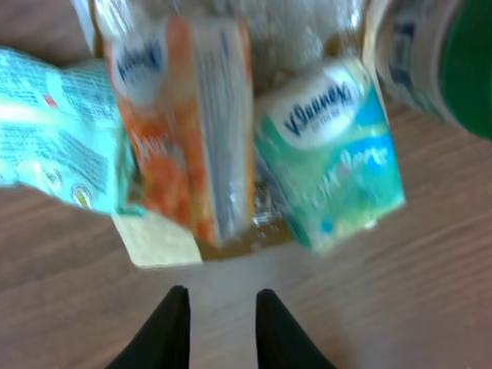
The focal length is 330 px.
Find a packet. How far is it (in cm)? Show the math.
Location: (328, 164)
Endpoints: (269, 186), (386, 125)
Span in pixels = sqrt((386 - 269)**2 + (186 - 125)**2) = 132 px
True span ~ 5.5 cm
Distance = focal length * true span / span in pixels = 330 * 5.5 / 132 = 13.8 cm
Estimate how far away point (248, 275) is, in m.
0.222
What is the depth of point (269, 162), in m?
0.138
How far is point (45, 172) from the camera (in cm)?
15.8
